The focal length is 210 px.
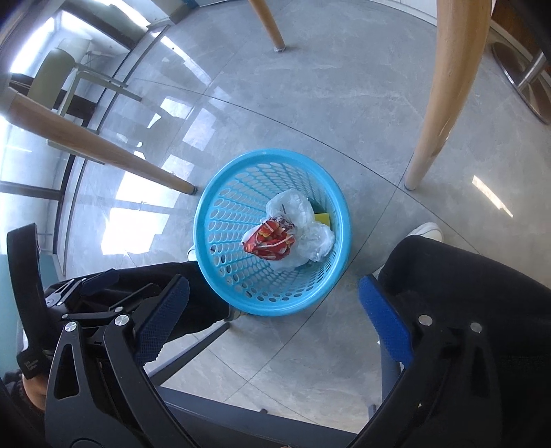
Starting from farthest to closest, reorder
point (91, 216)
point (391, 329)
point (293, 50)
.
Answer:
point (91, 216) → point (293, 50) → point (391, 329)

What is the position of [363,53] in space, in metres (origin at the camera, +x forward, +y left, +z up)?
(0.523, -0.315, 0.576)

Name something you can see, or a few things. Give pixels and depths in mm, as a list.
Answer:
- red printed wrapper [270, 241]: 417 mm
- blue perforated waste basket [220, 221]: 424 mm
- white bag [289, 207]: 484 mm

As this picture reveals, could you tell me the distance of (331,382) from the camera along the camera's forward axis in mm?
495

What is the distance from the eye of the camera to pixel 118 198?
34.73 inches

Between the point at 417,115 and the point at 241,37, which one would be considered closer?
the point at 417,115

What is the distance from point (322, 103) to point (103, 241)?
4.181ft

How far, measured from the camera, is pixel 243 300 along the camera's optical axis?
0.34 m

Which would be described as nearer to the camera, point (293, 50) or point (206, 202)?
point (206, 202)

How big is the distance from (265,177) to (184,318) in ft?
1.10

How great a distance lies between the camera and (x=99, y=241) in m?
0.95

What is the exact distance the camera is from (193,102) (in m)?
0.74

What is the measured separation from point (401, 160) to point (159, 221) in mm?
853

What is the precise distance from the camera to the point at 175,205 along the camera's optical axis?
0.72 meters

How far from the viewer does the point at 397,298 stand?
80mm

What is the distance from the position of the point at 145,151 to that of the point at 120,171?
238 mm

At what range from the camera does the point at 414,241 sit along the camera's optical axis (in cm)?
31.2

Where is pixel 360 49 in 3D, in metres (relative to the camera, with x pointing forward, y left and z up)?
(0.525, -0.313, 0.603)
